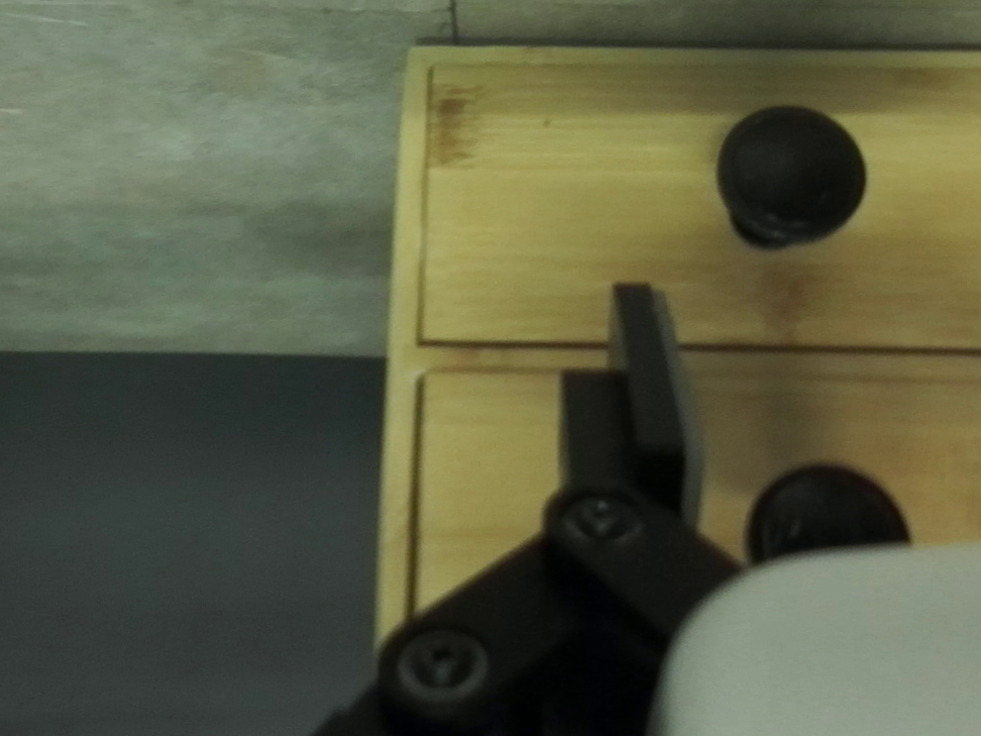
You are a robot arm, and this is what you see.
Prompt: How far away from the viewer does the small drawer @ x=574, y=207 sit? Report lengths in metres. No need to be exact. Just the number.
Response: 0.24

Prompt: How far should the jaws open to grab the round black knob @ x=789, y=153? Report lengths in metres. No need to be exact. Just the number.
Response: 0.03

